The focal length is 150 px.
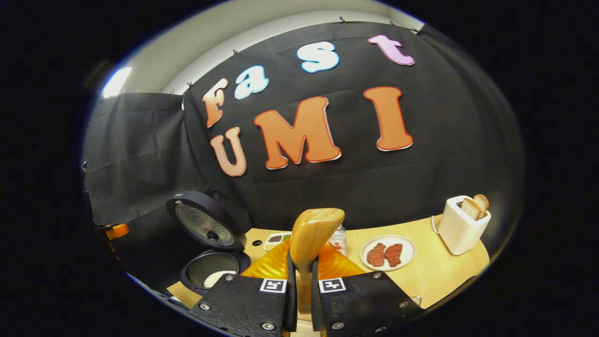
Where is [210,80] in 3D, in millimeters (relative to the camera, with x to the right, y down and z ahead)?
(-680, -774, 755)

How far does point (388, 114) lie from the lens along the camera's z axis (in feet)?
1.588

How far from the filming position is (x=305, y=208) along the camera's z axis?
2.403 feet

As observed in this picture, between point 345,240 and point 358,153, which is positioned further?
point 358,153

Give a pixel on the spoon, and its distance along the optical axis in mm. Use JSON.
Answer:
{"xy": [314, 234], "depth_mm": 88}

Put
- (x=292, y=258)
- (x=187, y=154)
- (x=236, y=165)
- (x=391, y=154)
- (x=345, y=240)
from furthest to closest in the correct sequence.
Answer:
(x=187, y=154) → (x=236, y=165) → (x=391, y=154) → (x=345, y=240) → (x=292, y=258)

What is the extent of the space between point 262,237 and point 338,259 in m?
0.720

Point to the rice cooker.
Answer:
[209, 267]

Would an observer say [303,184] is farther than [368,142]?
Yes

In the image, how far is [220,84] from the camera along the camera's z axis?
723mm

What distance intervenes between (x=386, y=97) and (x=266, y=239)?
0.919 metres

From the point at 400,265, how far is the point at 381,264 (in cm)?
6.5

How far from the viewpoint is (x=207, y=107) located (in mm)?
816

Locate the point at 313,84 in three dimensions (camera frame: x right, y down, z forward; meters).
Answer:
(0.054, -0.427, 0.547)

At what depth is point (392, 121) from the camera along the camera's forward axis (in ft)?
1.595

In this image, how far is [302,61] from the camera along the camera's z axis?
524 mm

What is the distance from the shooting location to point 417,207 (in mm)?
516

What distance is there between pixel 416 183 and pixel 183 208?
853mm

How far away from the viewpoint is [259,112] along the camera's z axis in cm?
68.1
